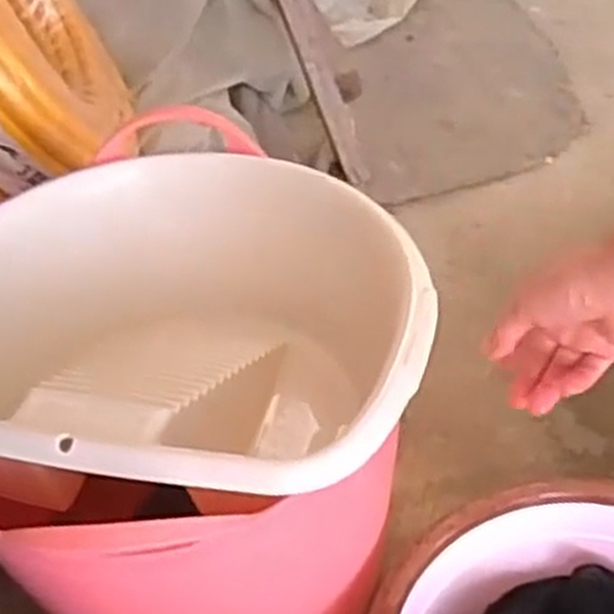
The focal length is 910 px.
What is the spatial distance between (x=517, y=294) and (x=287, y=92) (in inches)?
22.72

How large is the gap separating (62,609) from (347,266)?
42.1cm

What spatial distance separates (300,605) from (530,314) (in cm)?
48.5

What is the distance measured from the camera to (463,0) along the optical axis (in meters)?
1.888

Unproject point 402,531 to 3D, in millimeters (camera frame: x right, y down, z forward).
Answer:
(109, 257, 1018)

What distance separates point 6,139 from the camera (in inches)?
40.54

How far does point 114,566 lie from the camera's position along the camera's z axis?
839 mm

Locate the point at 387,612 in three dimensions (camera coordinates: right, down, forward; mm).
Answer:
(73, 277, 803)

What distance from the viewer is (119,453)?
629mm

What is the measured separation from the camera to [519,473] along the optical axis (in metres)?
1.098

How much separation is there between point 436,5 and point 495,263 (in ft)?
2.433

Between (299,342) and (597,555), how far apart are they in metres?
0.375

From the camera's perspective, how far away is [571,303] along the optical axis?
21.50 inches

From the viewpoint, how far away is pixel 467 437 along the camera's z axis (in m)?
1.141

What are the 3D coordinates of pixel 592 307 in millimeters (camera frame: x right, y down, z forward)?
(172, 1, 545)

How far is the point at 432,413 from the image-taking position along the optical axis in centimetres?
116.8

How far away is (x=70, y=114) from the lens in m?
1.065

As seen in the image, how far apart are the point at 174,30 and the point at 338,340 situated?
810 mm
